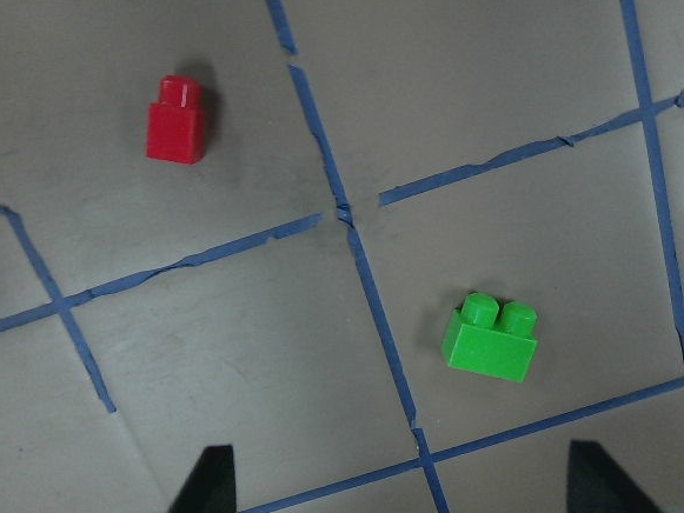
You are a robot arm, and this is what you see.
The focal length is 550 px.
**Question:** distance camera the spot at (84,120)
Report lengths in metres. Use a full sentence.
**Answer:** In camera coordinates, the spot at (84,120) has a depth of 0.400 metres.

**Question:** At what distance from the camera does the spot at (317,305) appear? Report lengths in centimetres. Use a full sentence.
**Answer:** The estimated depth of the spot at (317,305) from the camera is 44.4 centimetres.

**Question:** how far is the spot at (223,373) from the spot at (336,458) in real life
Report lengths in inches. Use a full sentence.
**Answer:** The estimated distance from the spot at (223,373) to the spot at (336,458) is 5.0 inches.

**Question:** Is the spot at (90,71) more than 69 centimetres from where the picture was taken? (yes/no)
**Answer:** No

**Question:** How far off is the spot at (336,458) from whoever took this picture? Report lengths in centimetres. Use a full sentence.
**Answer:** Measured from the camera, the spot at (336,458) is 48.7 centimetres away.

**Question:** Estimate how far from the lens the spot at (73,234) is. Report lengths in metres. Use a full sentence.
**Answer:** From the lens, the spot at (73,234) is about 0.425 metres away.

